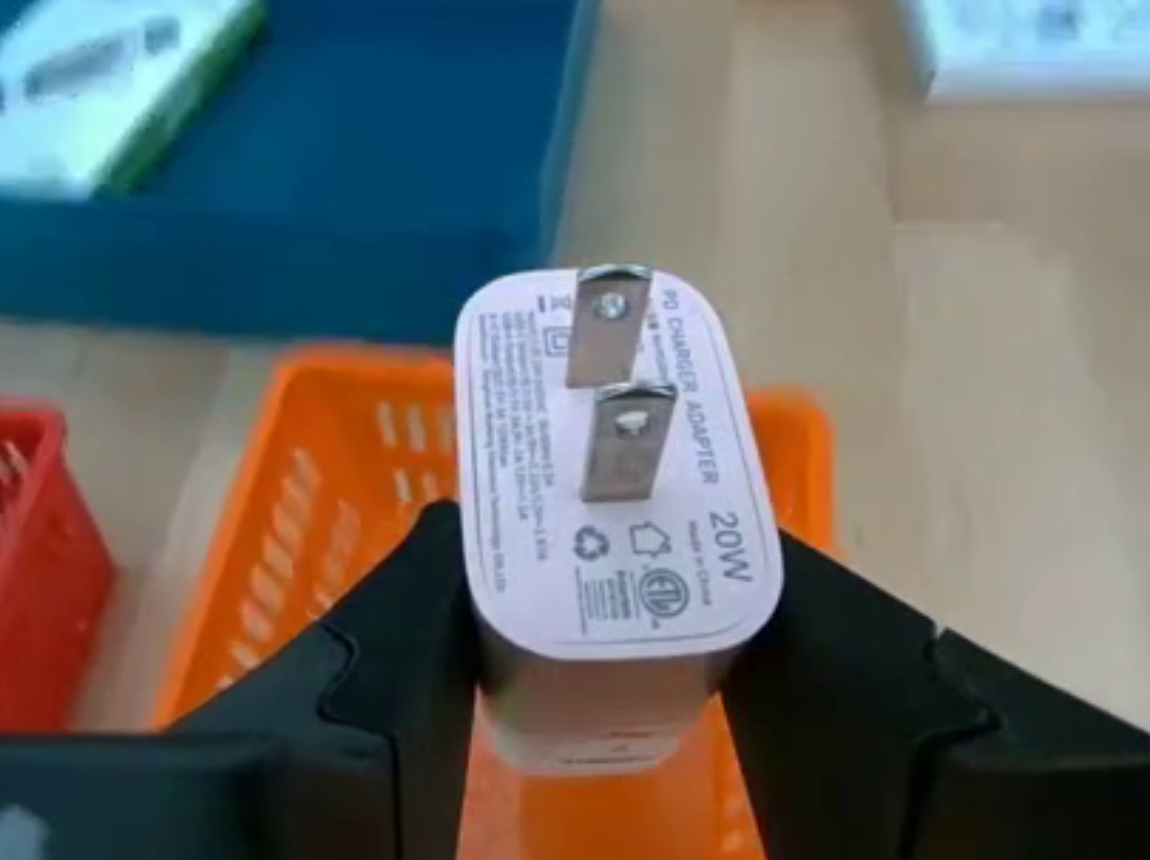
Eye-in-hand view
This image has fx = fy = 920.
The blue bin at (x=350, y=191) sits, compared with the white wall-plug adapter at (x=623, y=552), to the left in the photo.
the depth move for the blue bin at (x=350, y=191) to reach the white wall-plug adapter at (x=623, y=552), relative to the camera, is closer
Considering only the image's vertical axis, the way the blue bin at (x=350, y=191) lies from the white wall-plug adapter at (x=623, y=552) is up.
